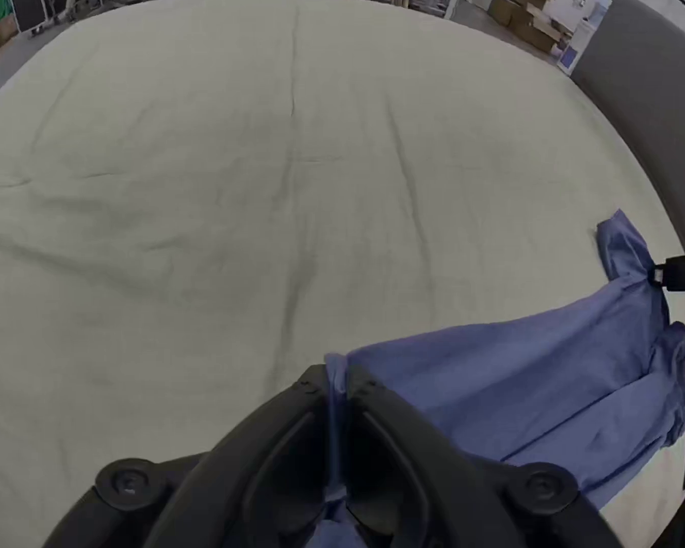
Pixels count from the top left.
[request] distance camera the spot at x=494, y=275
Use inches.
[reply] About 10.3 inches
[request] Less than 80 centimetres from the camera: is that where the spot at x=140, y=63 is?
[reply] Yes
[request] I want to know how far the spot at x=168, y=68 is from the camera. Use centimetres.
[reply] About 32.3 centimetres
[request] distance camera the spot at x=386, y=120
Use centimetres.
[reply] About 33.1 centimetres
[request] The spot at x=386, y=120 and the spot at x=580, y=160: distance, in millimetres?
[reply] About 429 millimetres
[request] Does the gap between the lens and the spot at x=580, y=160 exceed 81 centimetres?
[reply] No
